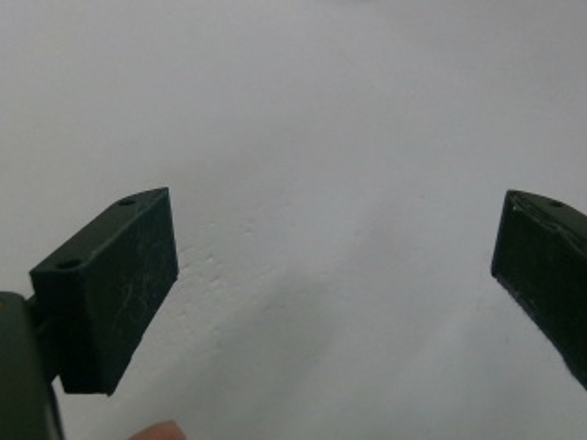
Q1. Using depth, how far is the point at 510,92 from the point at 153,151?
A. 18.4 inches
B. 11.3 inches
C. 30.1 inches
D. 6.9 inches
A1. D.

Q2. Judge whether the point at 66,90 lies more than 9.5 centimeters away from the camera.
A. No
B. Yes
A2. B.

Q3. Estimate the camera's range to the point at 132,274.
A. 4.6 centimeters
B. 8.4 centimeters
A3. B.

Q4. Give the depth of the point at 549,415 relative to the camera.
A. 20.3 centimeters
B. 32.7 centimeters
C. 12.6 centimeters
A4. C.

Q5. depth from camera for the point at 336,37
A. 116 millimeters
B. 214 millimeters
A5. B.

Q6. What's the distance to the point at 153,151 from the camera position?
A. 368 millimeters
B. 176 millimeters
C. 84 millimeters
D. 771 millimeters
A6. B.

